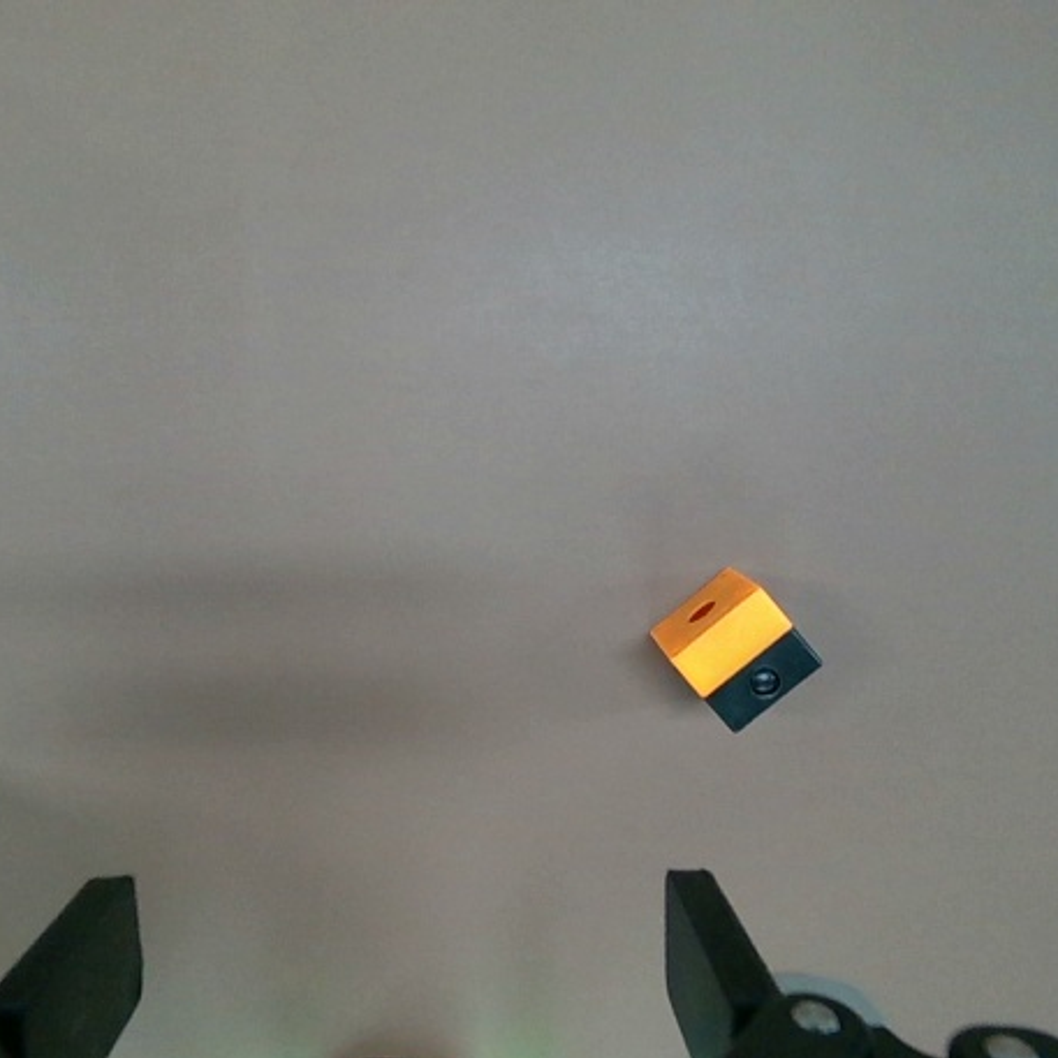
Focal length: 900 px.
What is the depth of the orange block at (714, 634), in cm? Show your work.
Actual span ≈ 6.9 cm
Endpoints: (677, 665), (765, 593)
Span in pixels = √((765 - 677)² + (665 - 593)²) = 114 px
Distance from the camera = focal length × actual span / span in pixels = 900 × 6.9 / 114 = 54.5 cm
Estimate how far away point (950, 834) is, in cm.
64.5
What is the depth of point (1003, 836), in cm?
64.4
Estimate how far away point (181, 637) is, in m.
0.633
